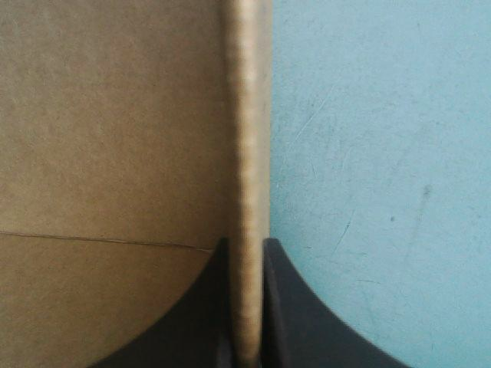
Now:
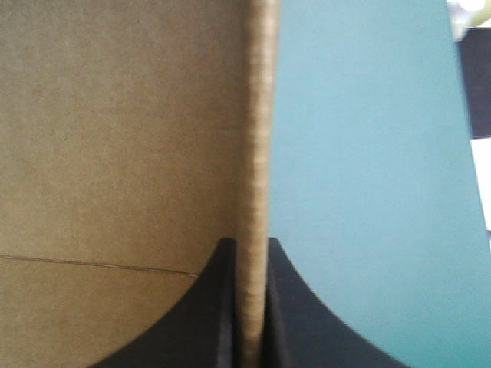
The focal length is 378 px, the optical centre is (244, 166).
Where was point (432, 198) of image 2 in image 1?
out of view
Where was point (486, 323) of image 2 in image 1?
out of view
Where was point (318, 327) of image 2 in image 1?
on the gripper
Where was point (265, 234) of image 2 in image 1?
moved
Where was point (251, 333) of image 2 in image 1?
moved
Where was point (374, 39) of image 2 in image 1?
out of view
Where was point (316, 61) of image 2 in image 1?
out of view
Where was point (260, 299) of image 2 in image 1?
moved
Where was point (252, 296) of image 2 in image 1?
moved
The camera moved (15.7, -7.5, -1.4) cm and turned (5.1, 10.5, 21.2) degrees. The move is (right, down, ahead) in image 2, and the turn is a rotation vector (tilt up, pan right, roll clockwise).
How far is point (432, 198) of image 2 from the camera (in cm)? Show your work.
Match in image 1: out of view, so can't triangulate
Estimated depth ≈ 39.1 cm
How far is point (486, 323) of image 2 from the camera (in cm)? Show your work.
Match in image 1: out of view, so can't triangulate
Estimated depth ≈ 37.0 cm
